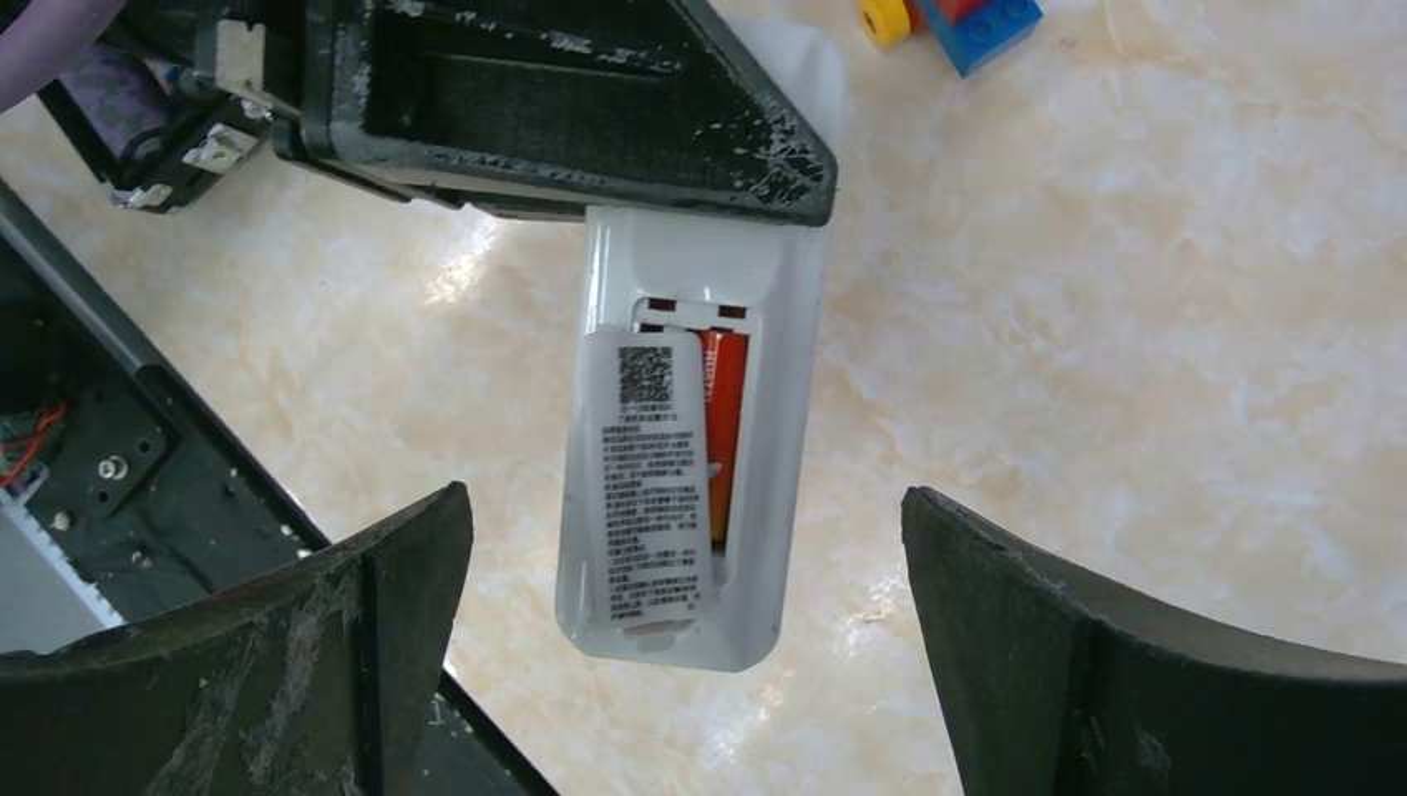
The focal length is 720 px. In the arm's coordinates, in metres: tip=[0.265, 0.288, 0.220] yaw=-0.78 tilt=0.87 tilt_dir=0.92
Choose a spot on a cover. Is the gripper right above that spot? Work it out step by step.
Cover: pixel (644, 481)
Where the gripper would land: (684, 501)
Gap right in the image ≈ -0.006 m
Gap up in the image ≈ 0.005 m
Image right, in the arm's axes = (cos(yaw), sin(yaw)) = (cos(-0.78), sin(-0.78)) = (0.711, -0.703)
Image up, in the arm's axes = (-sin(yaw), cos(yaw)) = (0.703, 0.711)
Move = gap right * image right + gap up * image up = -0.006 * (0.711, -0.703) + 0.005 * (0.703, 0.711) = (-0.001, 0.008) m
Goal = tip + move = (0.265, 0.288) + (-0.001, 0.008) = (0.264, 0.296) m
Length of the move = sqrt((-0.001)^2 + 0.008^2) = 0.008 m
Lined up (within 0.02 m)? 0.008 < 0.02, so yes
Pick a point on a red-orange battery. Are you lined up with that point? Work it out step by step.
Red-orange battery: pixel (719, 435)
Where the gripper would land: (684, 501)
Gap right in the image ≈ 0.007 m
Gap up in the image ≈ 0.014 m
Image right, in the arm's axes = (cos(yaw), sin(yaw)) = (cos(-0.78), sin(-0.78)) = (0.711, -0.703)
Image up, in the arm's axes = (-sin(yaw), cos(yaw)) = (0.703, 0.711)
Move = gap right * image right + gap up * image up = 0.007 * (0.711, -0.703) + 0.014 * (0.703, 0.711) = (0.015, 0.005) m
Goal = tip + move = (0.265, 0.288) + (0.015, 0.005) = (0.280, 0.293) m
Length of the move = sqrt(0.015^2 + 0.005^2) = 0.016 m
Lined up (within 0.02 m)? 0.016 < 0.02, so yes
